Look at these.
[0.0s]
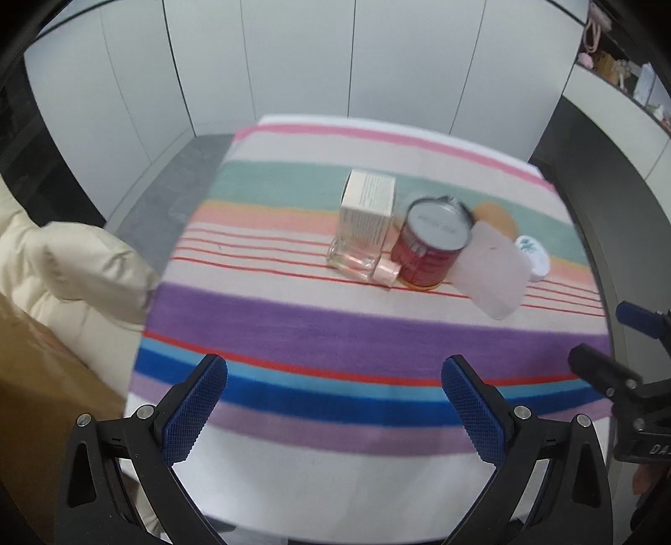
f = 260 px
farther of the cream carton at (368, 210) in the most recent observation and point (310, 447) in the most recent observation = the cream carton at (368, 210) in the most recent observation
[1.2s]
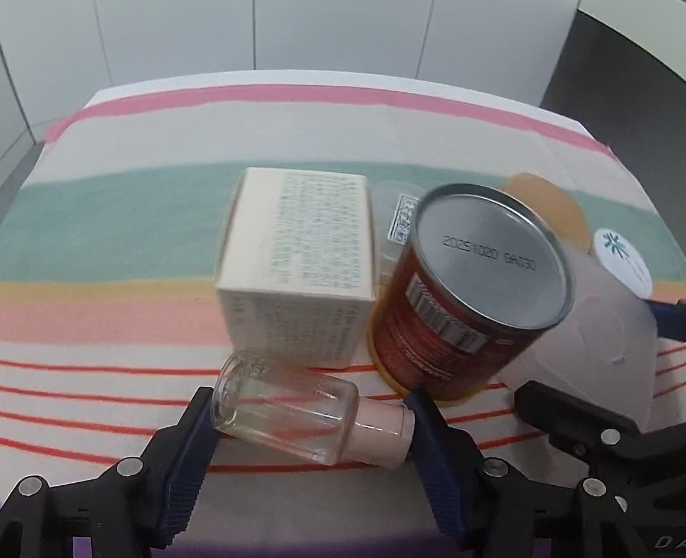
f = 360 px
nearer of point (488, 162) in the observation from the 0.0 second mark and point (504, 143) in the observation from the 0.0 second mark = point (488, 162) in the observation from the 0.0 second mark
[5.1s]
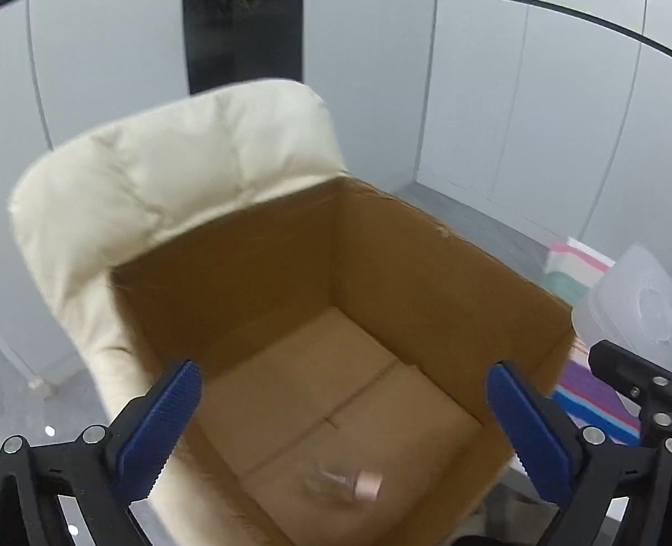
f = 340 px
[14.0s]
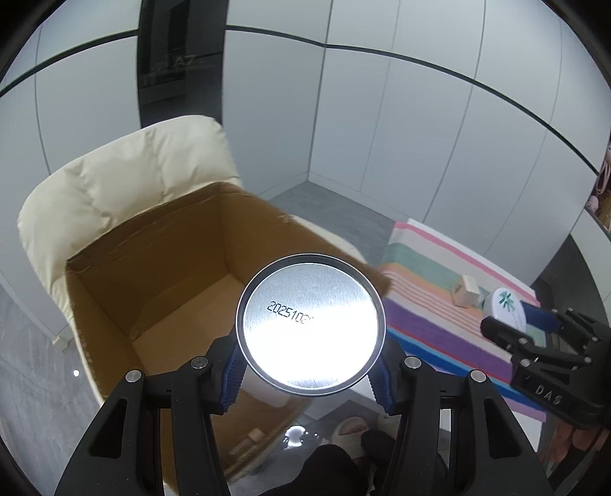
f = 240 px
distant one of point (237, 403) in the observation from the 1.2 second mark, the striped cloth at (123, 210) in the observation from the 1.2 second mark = the striped cloth at (123, 210) in the observation from the 1.2 second mark
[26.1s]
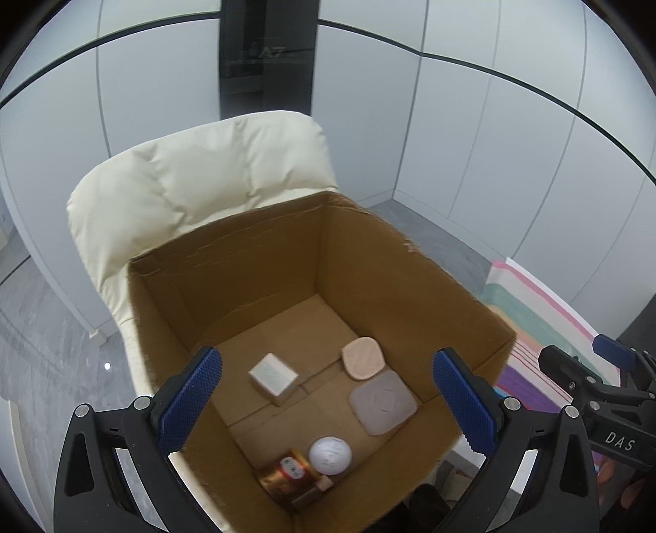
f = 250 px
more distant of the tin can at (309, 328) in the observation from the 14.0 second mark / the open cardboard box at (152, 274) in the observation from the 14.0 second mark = the open cardboard box
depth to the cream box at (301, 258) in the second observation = 3.9 inches
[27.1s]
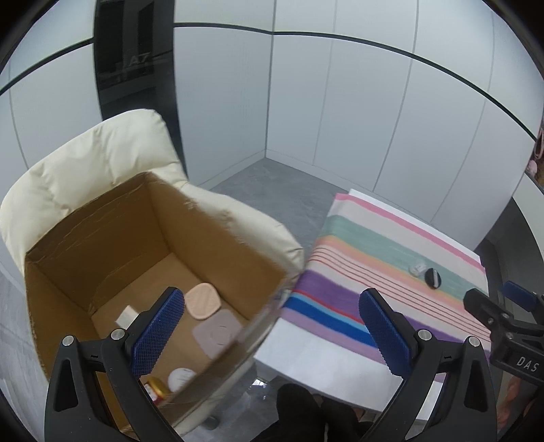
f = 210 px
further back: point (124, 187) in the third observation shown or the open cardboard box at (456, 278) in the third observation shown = point (124, 187) in the third observation shown
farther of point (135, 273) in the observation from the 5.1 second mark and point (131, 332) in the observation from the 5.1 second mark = point (135, 273) in the observation from the 5.1 second mark
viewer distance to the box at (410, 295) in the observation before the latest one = 11.6 inches
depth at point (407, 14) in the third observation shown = 41.2 inches
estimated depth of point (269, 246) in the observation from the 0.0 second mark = 9.4 inches
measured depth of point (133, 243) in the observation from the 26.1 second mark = 11.6 inches
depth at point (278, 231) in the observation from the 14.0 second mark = 12.3 inches
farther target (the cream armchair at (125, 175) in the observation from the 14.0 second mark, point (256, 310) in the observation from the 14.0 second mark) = the cream armchair at (125, 175) in the observation from the 14.0 second mark
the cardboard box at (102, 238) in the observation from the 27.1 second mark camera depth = 11.2 inches
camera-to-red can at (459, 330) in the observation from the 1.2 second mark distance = 3.6 inches
